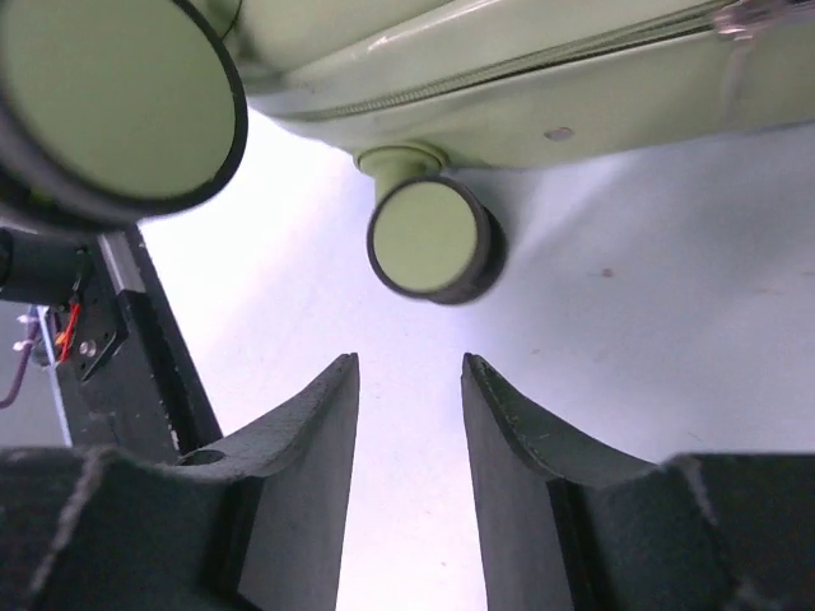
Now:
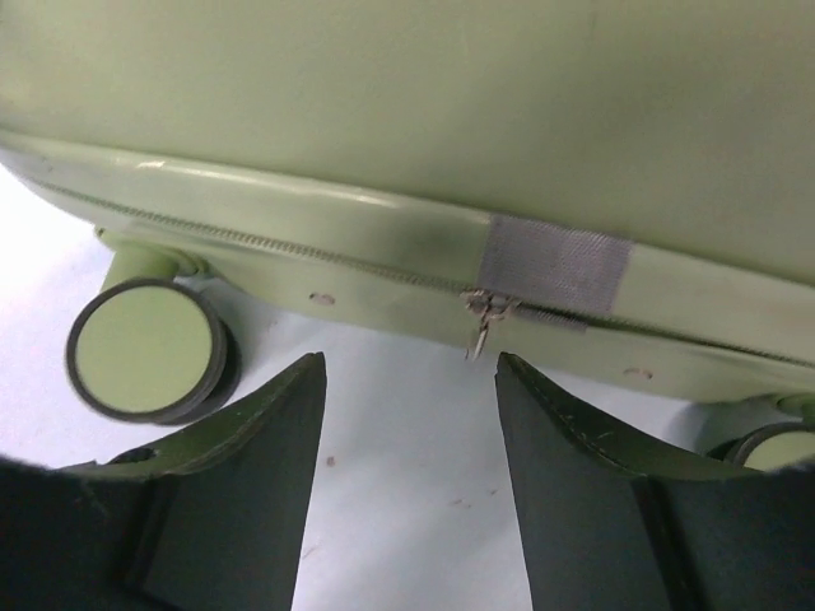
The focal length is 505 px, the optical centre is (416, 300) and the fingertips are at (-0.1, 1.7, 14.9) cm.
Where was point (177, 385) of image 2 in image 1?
[456, 257]
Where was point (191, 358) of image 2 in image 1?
[461, 234]
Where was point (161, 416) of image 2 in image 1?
[447, 291]
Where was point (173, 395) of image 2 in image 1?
[455, 266]
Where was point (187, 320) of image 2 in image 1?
[449, 204]
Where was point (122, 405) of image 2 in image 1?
[418, 285]
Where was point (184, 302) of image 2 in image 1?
[440, 187]
